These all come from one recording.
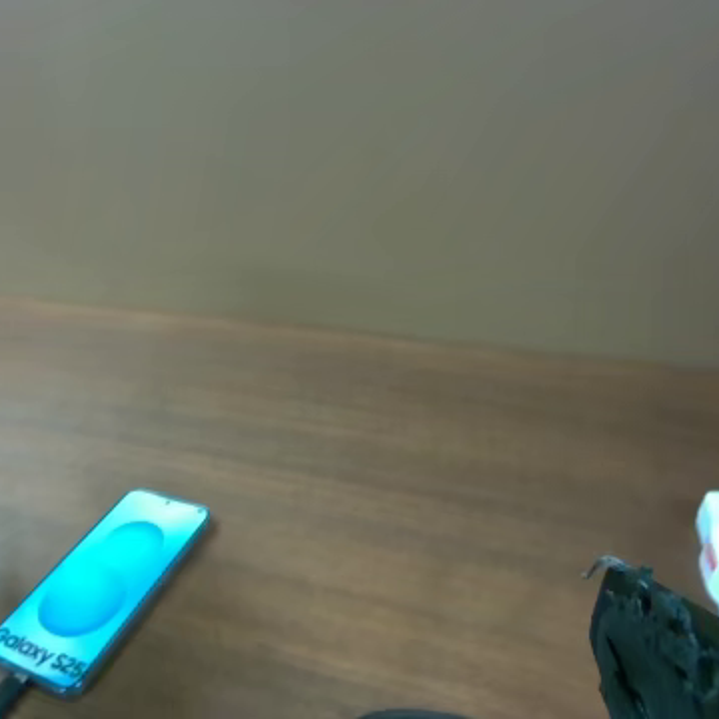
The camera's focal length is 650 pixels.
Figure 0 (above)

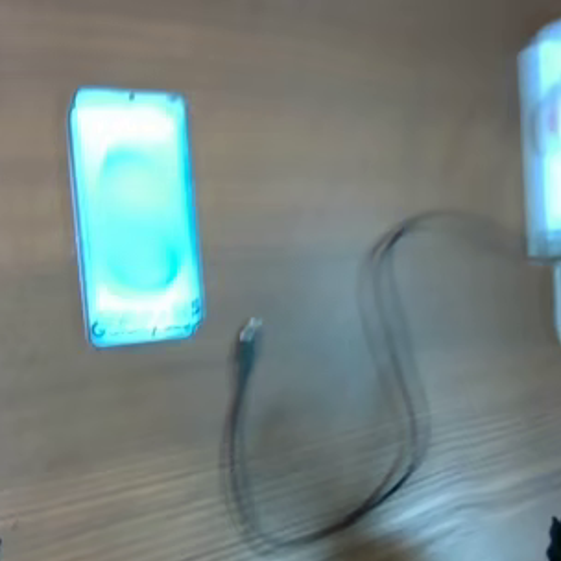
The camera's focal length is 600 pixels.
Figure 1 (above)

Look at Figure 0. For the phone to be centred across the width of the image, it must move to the right.
